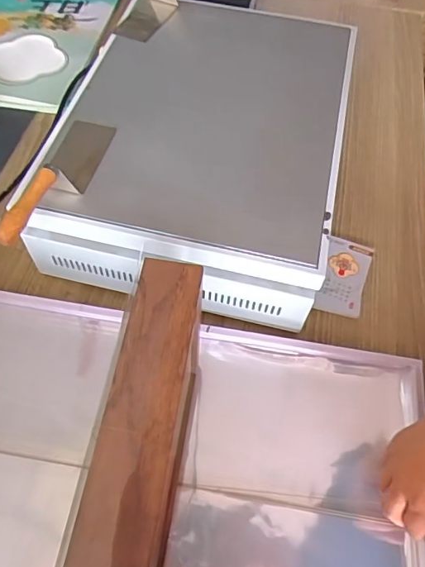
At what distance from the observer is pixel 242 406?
521mm

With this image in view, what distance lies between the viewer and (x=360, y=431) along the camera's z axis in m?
0.504

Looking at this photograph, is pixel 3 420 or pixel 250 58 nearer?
pixel 3 420

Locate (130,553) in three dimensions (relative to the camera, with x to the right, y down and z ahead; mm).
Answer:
(-44, 143, 256)

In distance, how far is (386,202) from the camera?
0.658 meters

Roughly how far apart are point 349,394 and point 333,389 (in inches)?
0.66

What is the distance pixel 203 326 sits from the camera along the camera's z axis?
0.524 meters

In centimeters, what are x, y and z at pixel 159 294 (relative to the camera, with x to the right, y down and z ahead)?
(-3.7, 0.8, 33.3)

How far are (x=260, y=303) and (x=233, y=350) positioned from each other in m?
0.059

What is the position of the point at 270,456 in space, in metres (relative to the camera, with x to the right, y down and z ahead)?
(0.062, 0.184, 0.511)

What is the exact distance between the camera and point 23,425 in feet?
1.584

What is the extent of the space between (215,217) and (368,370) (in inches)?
9.08

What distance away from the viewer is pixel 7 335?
1.730 feet

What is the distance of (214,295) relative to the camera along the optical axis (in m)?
0.521

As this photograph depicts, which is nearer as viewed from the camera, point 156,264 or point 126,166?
point 156,264

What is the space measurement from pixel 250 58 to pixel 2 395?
479 mm

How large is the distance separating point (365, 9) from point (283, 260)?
747mm

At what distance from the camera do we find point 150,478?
0.895 feet

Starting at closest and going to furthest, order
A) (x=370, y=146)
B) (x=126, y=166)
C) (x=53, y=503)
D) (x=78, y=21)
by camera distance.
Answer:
(x=53, y=503)
(x=126, y=166)
(x=370, y=146)
(x=78, y=21)

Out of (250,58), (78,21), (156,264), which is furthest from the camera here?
(78,21)

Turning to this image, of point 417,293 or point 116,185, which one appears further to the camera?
point 417,293

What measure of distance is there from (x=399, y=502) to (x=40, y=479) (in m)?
0.324

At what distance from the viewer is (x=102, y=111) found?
20.82 inches
